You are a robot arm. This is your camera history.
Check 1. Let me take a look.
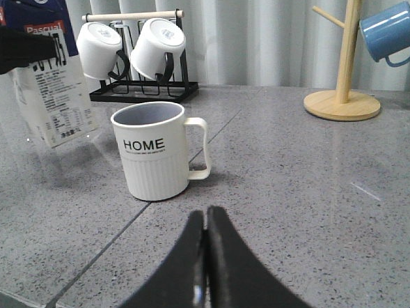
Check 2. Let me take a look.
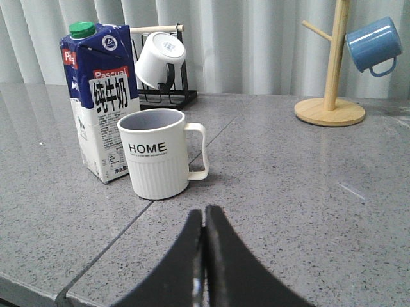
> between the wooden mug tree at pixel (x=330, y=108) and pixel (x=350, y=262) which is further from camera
The wooden mug tree at pixel (x=330, y=108)
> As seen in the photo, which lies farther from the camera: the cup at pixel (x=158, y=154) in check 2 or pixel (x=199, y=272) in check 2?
The cup at pixel (x=158, y=154) in check 2
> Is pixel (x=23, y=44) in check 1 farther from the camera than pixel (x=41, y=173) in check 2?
No
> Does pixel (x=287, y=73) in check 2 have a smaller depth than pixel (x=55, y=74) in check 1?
No
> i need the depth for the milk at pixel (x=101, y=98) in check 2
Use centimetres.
39.9 centimeters
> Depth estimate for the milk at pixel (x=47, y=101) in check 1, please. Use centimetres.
42.1 centimeters
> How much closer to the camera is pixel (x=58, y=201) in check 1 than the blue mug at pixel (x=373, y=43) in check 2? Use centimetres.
10.8 centimeters
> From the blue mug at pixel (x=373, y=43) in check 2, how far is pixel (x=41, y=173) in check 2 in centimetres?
57.0 centimeters
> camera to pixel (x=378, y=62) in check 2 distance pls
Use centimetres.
54.6 centimeters
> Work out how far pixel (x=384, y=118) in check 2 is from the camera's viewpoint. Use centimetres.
59.0 centimeters
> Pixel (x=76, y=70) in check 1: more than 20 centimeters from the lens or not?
Yes
